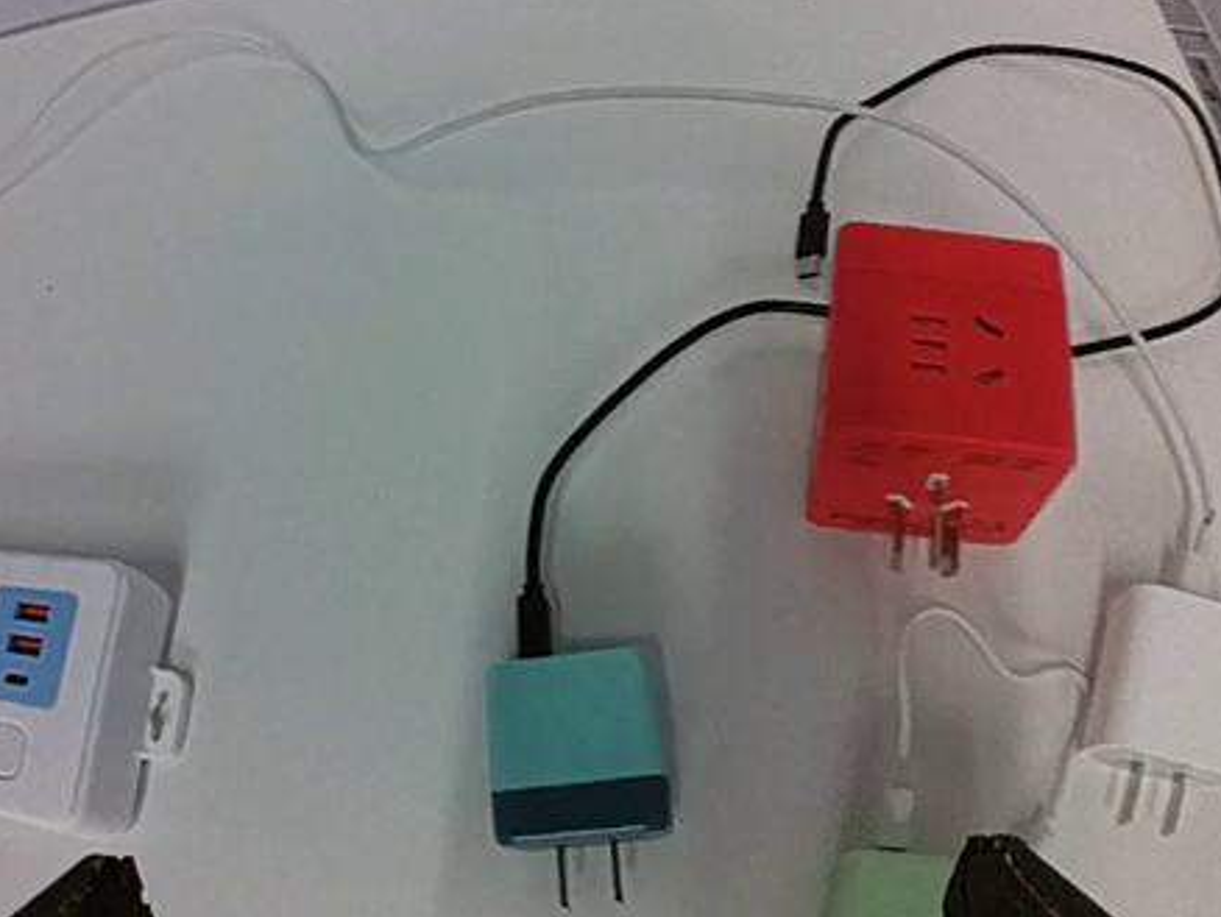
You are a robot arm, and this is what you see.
[request] Which way should the camera pan to bring the red cube adapter to the middle of the frame: left or right?
[reply] right
[request] Turn the image upside down: which of the red cube adapter or the teal charger block @ (575, 723) would now appear lower?
[reply] the red cube adapter
[request] If objects in the photo were listed from top to bottom, which of the red cube adapter or the teal charger block @ (575, 723) would come earlier?
[reply] the red cube adapter
[request] If the arms must not cross, with one working from the image's left and the other from its right, which object goes to the left arm, the teal charger block @ (575, 723) or the red cube adapter?
[reply] the teal charger block
